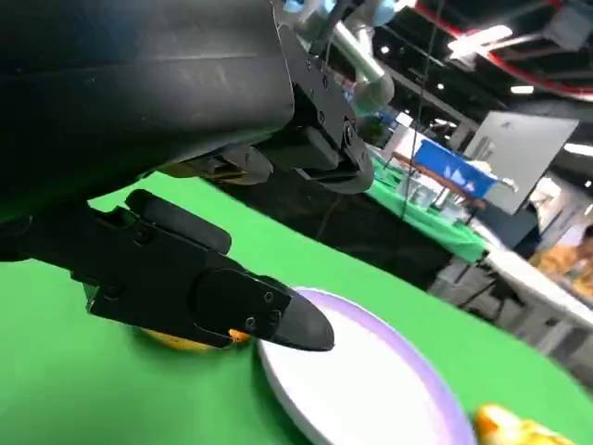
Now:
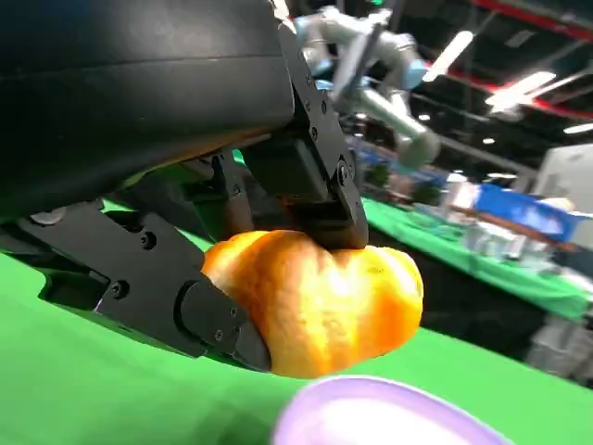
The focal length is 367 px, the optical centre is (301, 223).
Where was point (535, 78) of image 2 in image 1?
[494, 30]
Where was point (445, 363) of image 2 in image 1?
[368, 286]
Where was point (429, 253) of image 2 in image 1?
[371, 197]
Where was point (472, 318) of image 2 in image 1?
[393, 253]
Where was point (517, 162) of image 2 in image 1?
[461, 112]
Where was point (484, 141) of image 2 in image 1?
[436, 86]
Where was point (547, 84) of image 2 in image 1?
[503, 40]
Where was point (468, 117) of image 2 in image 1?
[427, 58]
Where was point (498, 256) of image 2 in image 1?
[424, 204]
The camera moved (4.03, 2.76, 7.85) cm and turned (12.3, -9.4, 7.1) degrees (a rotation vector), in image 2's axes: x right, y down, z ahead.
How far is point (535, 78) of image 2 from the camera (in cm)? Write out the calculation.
Match in image 1: (494, 30)
Lens distortion: small
Corrected for the turn = (494, 30) rotated by (-12.3, 9.4, -7.1) degrees = (533, 83)
Parallax in y = 83 − 78 = 5 px, too small to triangulate
Depth by eye ≈ 468.9 cm
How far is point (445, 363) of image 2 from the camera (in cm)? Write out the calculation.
Match in image 1: (368, 286)
Lens distortion: small
Corrected for the turn = (368, 286) rotated by (-12.3, 9.4, -7.1) degrees = (453, 363)
Parallax in x = 453 − 445 = 8 px, too small to triangulate
Depth by eye ≈ 39.6 cm
